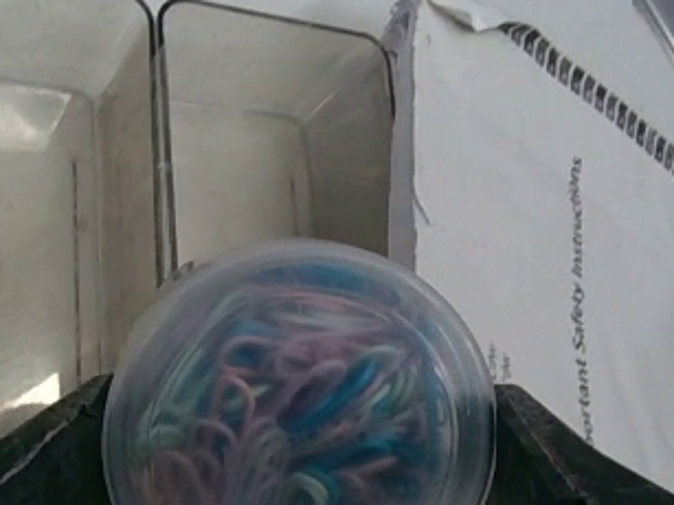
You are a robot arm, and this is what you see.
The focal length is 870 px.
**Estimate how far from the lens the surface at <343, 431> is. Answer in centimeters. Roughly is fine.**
13

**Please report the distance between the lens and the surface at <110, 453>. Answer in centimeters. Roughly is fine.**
13

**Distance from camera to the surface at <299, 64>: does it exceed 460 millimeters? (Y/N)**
N

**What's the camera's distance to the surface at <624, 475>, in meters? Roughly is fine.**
0.10

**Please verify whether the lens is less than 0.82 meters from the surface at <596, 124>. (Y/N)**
Y

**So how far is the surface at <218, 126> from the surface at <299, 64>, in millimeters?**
41

